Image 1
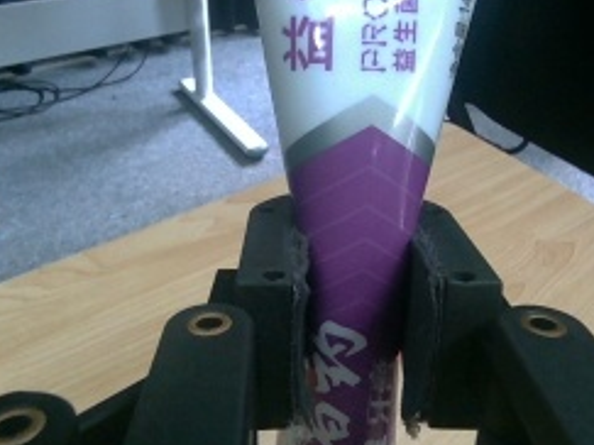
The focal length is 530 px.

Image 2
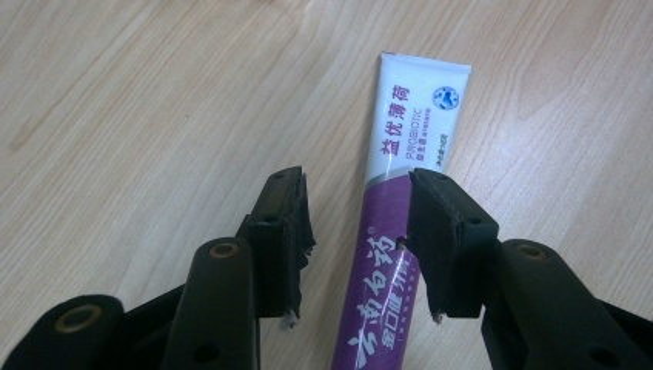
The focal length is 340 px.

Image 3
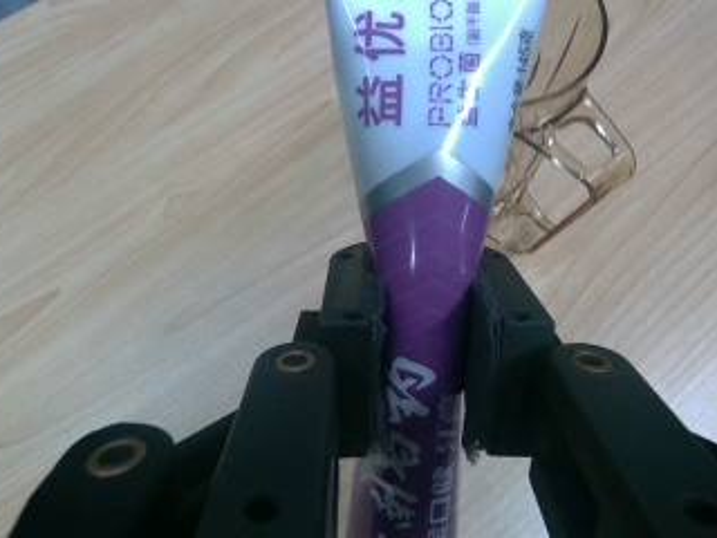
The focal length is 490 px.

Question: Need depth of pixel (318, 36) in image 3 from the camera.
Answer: 0.296 meters

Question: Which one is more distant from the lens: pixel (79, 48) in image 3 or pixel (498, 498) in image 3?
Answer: pixel (79, 48) in image 3

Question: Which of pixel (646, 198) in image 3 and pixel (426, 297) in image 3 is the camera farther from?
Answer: pixel (646, 198) in image 3

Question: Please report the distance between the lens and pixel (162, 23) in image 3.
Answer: 0.308 meters

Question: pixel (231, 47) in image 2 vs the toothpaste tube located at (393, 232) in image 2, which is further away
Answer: pixel (231, 47) in image 2

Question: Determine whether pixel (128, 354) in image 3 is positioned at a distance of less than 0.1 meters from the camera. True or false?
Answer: false

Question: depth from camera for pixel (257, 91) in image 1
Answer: 1.745 meters

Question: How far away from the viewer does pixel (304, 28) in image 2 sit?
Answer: 0.185 meters

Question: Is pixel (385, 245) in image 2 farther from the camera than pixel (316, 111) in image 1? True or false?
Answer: true

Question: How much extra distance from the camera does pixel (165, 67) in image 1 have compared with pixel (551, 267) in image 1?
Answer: 1.533 meters

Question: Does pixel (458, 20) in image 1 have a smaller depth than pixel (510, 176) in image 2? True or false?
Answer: true

